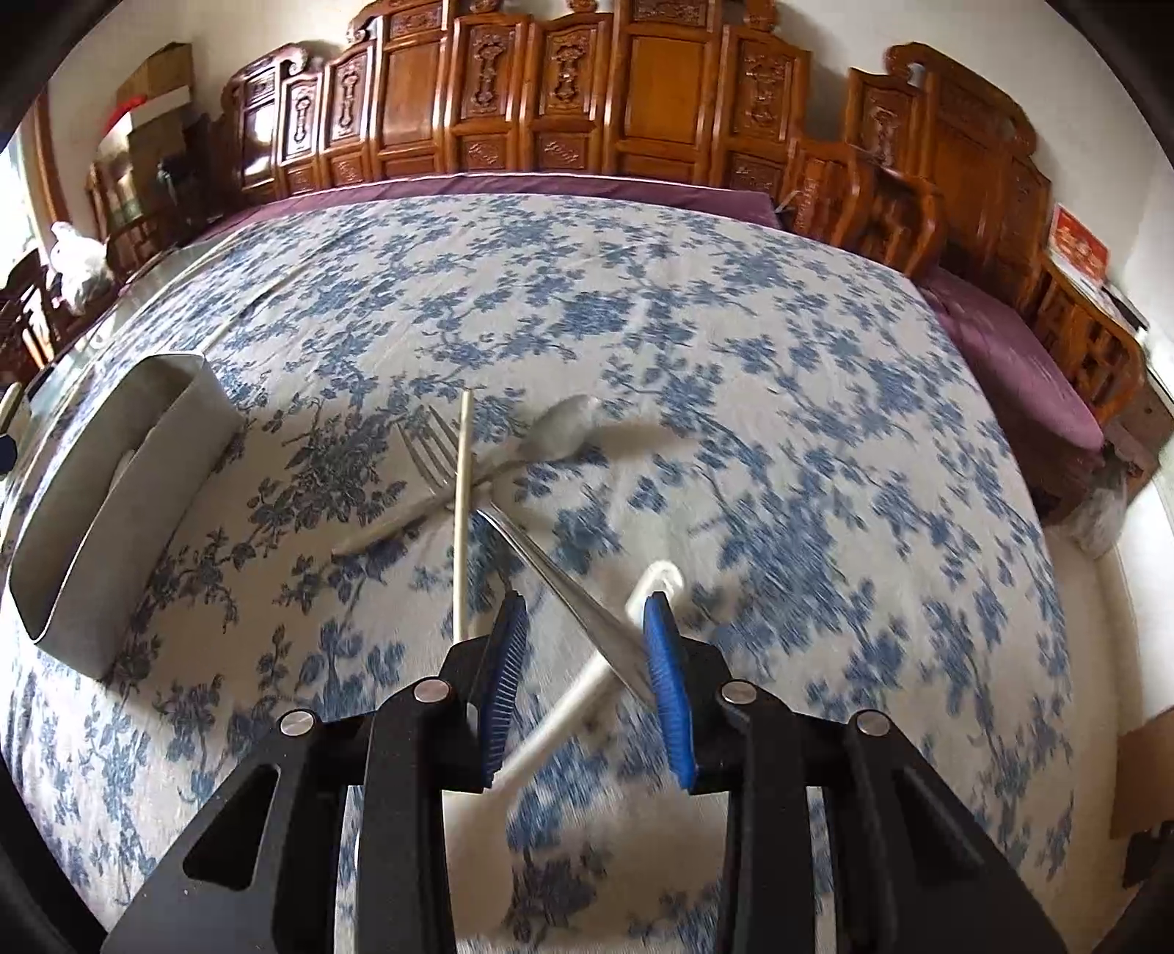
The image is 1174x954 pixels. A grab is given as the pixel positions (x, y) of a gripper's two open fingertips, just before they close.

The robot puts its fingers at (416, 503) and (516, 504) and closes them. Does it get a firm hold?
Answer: Yes

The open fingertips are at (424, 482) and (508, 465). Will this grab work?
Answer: Yes

